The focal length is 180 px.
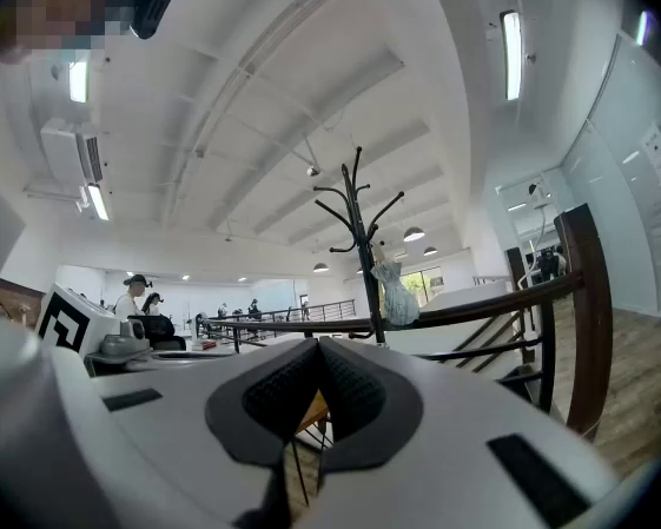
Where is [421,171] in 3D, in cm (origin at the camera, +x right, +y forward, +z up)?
(210.0, 355.4, 208.8)

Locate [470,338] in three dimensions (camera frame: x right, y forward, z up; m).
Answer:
(1.536, 1.632, -0.826)

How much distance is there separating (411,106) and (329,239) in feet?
14.52

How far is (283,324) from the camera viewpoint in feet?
4.66

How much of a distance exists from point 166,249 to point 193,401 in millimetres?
5467

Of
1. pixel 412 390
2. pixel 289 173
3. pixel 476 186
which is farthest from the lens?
pixel 289 173

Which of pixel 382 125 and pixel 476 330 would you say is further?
pixel 382 125

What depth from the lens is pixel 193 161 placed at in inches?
82.17

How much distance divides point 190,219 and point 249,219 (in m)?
1.55

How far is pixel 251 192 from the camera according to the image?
11.285 ft

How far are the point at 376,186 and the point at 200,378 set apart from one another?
4.49 m

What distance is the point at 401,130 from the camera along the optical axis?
2507mm

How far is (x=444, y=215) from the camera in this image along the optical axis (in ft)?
16.94

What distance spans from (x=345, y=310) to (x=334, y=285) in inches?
32.94

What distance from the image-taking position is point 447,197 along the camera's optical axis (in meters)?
4.42

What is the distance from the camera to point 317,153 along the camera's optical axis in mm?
2812

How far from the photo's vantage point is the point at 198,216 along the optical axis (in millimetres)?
3645

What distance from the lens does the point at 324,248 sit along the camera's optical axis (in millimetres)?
6236

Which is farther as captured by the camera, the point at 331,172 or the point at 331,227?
the point at 331,227

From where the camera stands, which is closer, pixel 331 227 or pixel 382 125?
pixel 382 125

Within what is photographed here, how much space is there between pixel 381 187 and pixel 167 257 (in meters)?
5.70

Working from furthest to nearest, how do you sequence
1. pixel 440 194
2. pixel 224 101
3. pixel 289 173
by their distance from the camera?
pixel 440 194 → pixel 289 173 → pixel 224 101

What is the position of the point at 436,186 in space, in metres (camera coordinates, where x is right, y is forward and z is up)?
(2.708, 3.942, 1.921)
